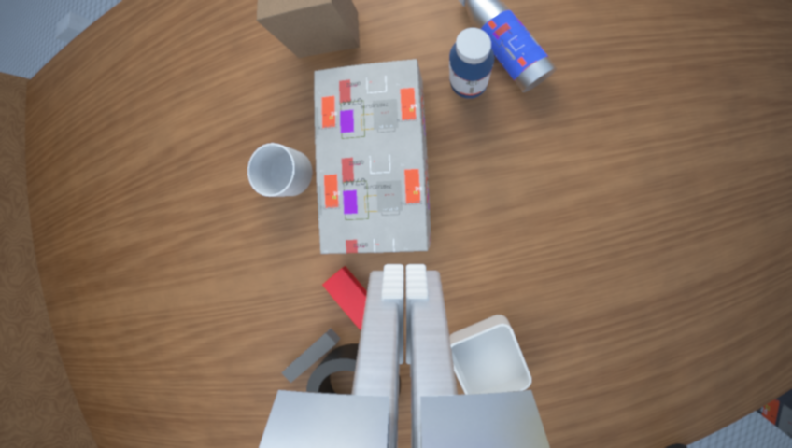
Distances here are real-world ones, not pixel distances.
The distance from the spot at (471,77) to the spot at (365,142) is 12 centimetres.
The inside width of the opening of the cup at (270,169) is 5 centimetres.
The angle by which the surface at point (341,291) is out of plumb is 90°.
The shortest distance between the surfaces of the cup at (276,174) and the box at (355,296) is 10 centimetres.
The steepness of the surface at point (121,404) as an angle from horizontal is 0°.
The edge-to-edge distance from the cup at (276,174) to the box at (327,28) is 12 centimetres.
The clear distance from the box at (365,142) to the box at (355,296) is 2 centimetres.
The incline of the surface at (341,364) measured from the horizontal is 1°.
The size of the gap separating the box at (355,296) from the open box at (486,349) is 8 centimetres.
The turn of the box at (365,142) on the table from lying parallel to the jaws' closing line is 87°.
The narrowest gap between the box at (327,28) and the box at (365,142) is 5 centimetres.
